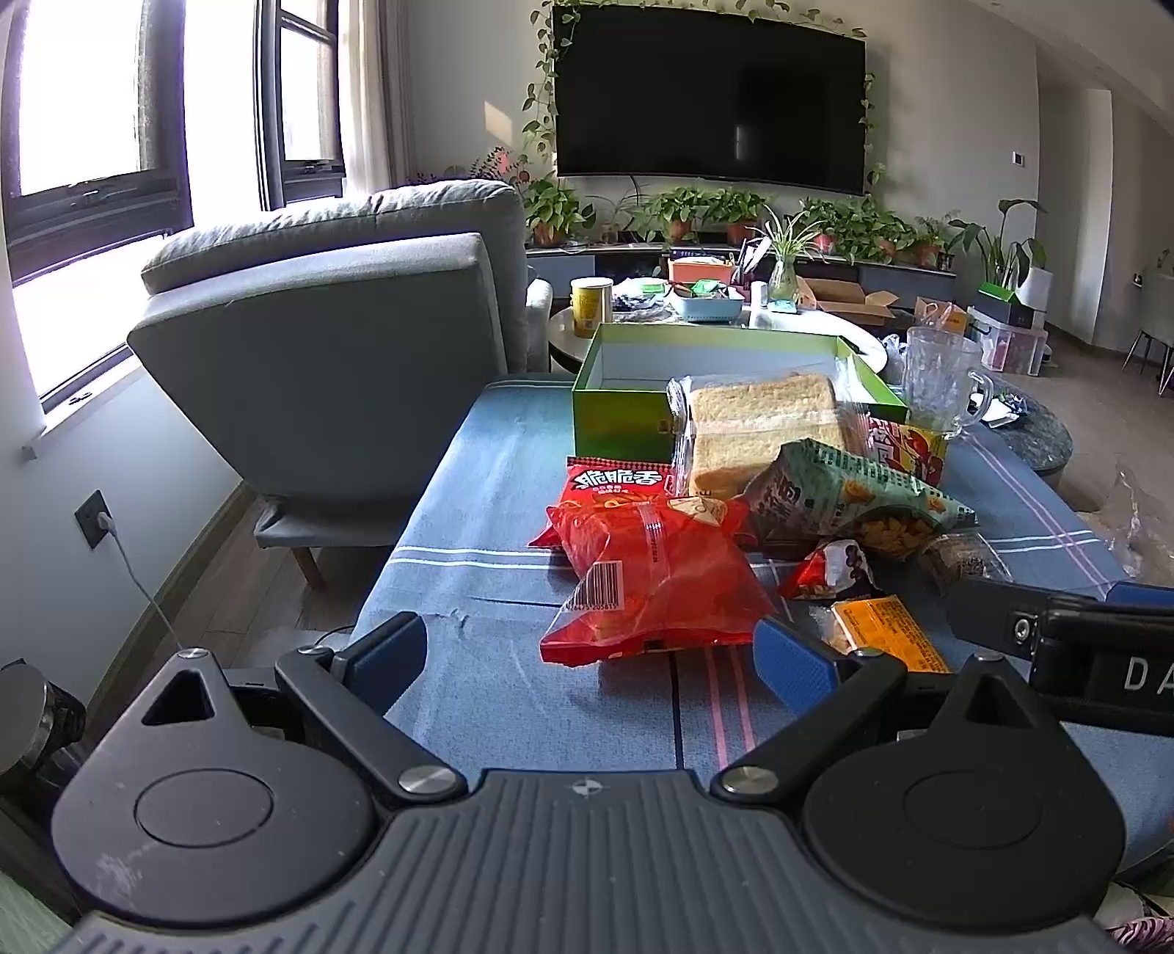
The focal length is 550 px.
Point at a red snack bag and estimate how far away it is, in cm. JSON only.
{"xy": [662, 571], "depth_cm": 25.6}
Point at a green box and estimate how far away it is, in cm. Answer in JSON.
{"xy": [621, 405], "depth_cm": 42.1}
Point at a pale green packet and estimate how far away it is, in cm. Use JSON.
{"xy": [817, 492], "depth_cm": 27.7}
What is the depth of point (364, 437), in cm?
81.3
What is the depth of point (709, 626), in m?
0.253
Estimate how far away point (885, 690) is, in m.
0.080
